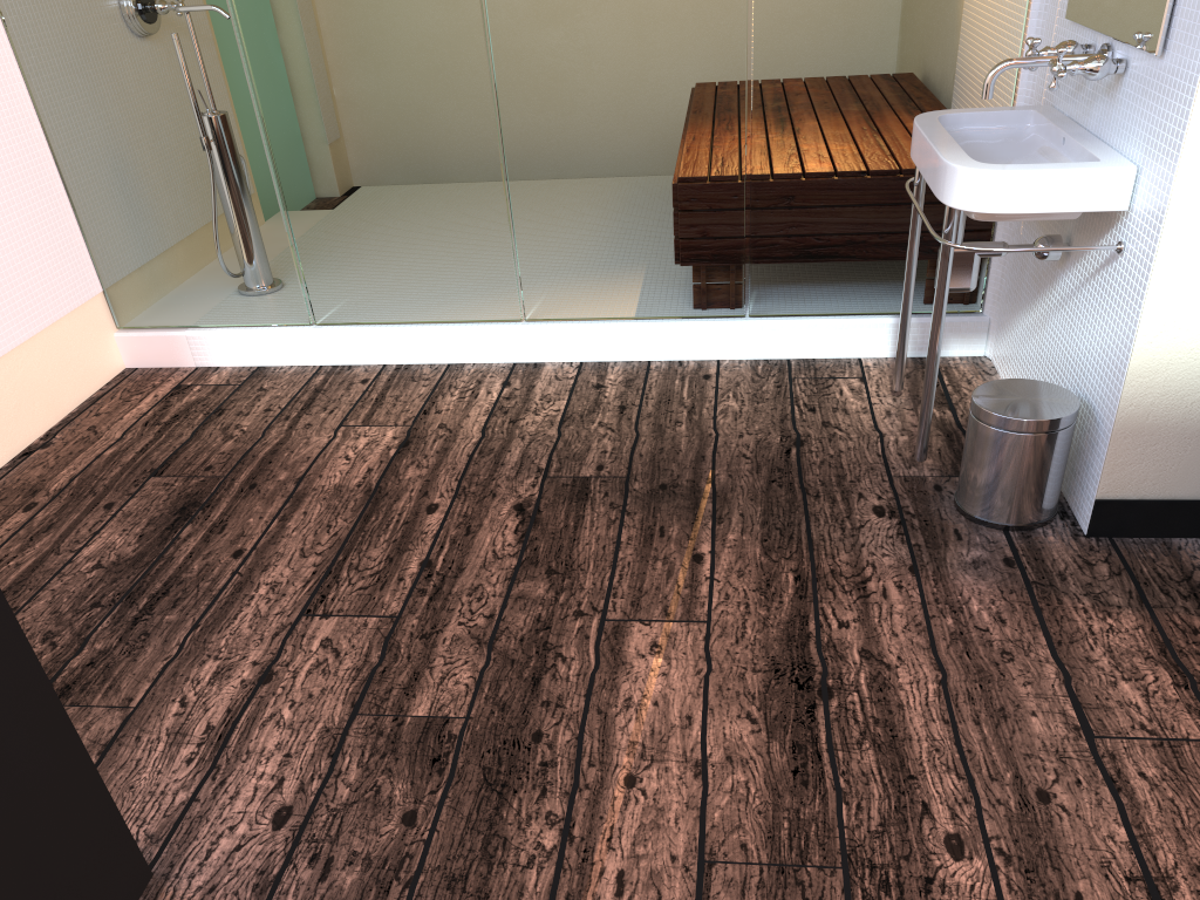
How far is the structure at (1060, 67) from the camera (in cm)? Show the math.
Edge pixels: (982, 85), (1125, 59)
Actual size ≈ 29.9 cm
Size in pixels = √((1125 - 982)² + (85 - 59)²) = 145 px
Focal length ≈ 1040 px
Distance = focal length · actual size / size in pixels = 1040 · 29.9 / 145 = 214.5 cm
